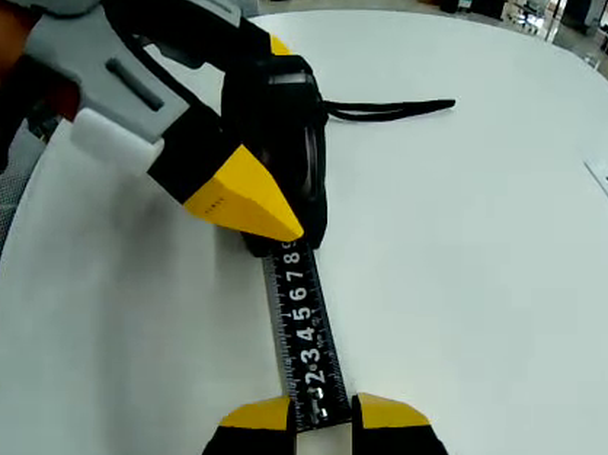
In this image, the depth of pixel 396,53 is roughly 32.2 cm.
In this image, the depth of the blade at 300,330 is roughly 12.7 cm.
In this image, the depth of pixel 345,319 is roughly 14.1 cm.
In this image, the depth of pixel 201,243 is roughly 16.9 cm.
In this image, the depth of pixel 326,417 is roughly 10.4 cm.
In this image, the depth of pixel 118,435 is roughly 10.6 cm.
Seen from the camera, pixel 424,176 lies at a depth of 19.4 cm.
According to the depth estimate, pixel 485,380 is 11.7 cm from the camera.
